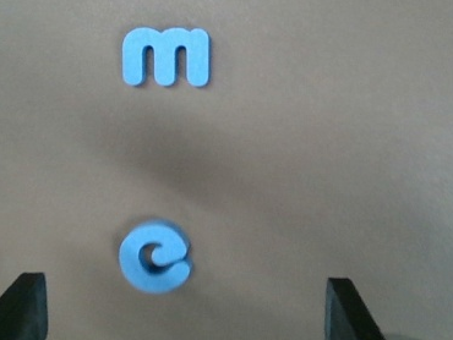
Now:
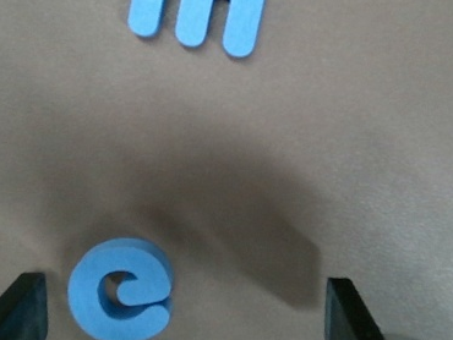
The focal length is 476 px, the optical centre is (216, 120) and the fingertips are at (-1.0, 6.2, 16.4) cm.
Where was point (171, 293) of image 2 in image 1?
[188, 252]
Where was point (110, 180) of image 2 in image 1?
[134, 182]
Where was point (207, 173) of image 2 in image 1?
[198, 167]
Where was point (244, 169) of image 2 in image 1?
[223, 161]
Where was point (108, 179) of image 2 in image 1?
[133, 182]
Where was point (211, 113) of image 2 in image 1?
[191, 126]
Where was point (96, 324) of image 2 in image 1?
[141, 281]
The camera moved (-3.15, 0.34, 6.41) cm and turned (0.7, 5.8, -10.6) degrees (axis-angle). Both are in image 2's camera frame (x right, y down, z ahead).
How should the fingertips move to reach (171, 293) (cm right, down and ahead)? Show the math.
In image 1: (188, 252)
Lens distortion: small
Corrected for the turn = (188, 252) rotated by (-0.7, -5.8, 10.6) degrees = (114, 248)
Disparity in x = 114 − 171 = -57 px
Pixels from centre = 114 − 216 = -102 px
Depth = (focal length × move right − pixels from centre × move ahead) ÷ disparity = (476 × (-3.15) − (-102) × 6.41) ÷ (-57) = (-1499.4 − (-653.82)) ÷ (-57) = -845.58 ÷ (-57) = 14.8 cm
Right of the camera = (x − centre x) × depth ÷ focal length = (171 − 216) × 14.8 ÷ 476 = -1.4 cm
Down from the camera = (y − centre y) × depth ÷ focal length = (293 − 120) × 14.8 ÷ 476 = 5.4 cm
From the fingertips = (right, down, depth) − fingertips = (-1.4, 5.4, 14.8) − (-1.0, 6.2, 16.4) = (-0.4, -0.8, -1.6) cm
Between the fingers? yes
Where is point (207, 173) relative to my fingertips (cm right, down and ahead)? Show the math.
In image 1: (198, 167)
Lens distortion: small
Corrected for the turn = (198, 167) rotated by (-0.7, -5.8, 10.6) degrees = (141, 165)
Disparity in x = 141 − 207 = -66 px
Pixels from centre = 141 − 216 = -75 px
Depth = (focal length × move right − pixels from centre × move ahead) ÷ disparity = (476 × (-3.15) − (-75) × 6.41) ÷ (-66) = (-1499.4 − (-480.75)) ÷ (-66) = -1018.65 ÷ (-66) = 15.4 cm
Right of the camera = (x − centre x) × depth ÷ focal length = (207 − 216) × 15.4 ÷ 476 = -0.3 cm
Down from the camera = (y − centre y) × depth ÷ focal length = (173 − 120) × 15.4 ÷ 476 = 1.7 cm
From the fingertips = (right, down, depth) − fingertips = (-0.3, 1.7, 15.4) − (-1.0, 6.2, 16.4) = (0.7, -4.5, -1.0) cm
Between the fingers? no
